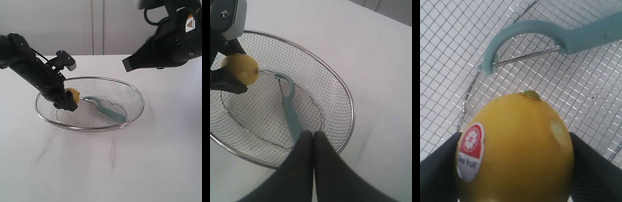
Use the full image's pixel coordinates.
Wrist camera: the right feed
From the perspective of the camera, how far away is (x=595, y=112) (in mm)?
177

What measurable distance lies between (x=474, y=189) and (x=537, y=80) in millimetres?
115

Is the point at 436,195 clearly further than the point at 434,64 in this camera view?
No

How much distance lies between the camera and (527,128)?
0.085 meters

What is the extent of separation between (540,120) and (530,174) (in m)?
0.022

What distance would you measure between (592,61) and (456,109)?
0.124m

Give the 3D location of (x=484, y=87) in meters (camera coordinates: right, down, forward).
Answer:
(-0.034, -0.012, 0.190)

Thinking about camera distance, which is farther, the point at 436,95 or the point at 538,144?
the point at 436,95

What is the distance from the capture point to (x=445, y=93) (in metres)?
0.178

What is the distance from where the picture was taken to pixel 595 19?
184 mm

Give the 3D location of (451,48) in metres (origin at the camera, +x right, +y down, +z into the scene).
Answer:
(-0.061, -0.046, 0.177)

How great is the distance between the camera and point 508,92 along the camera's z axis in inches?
7.43

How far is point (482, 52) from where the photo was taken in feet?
0.605

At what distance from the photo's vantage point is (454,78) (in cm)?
18.0

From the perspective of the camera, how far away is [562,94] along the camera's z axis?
0.176 meters

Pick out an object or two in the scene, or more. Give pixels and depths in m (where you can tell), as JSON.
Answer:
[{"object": "pale teal peeler", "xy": [562, 35], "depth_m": 0.154}, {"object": "yellow lemon", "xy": [516, 147], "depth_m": 0.081}, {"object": "silver wire-mesh basket", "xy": [424, 71]}]

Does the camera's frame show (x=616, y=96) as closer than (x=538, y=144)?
No

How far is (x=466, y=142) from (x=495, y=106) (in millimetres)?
20
